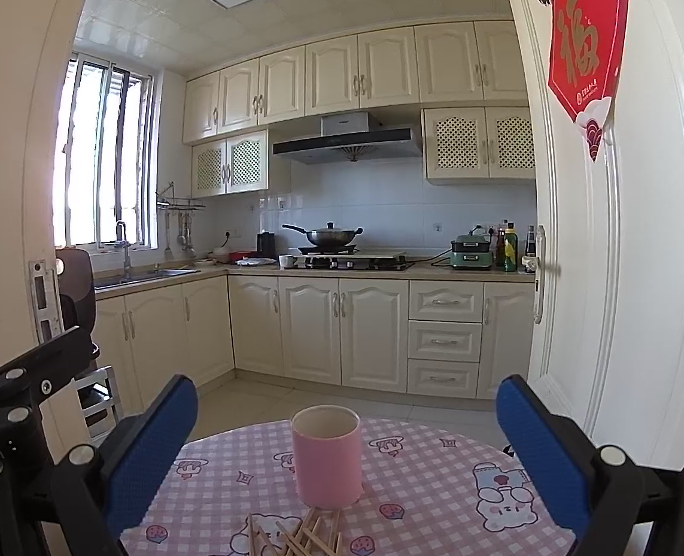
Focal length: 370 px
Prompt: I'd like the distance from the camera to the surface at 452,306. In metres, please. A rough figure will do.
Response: 1.89 m.

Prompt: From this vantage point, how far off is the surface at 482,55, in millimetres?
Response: 1765 mm.

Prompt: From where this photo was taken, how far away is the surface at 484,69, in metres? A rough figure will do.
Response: 1.78 m.

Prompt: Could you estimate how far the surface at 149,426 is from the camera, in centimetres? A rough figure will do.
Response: 8 cm.

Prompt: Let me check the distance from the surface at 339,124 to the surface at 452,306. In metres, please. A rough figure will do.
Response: 1.29 m.

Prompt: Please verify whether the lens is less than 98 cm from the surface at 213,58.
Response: No.

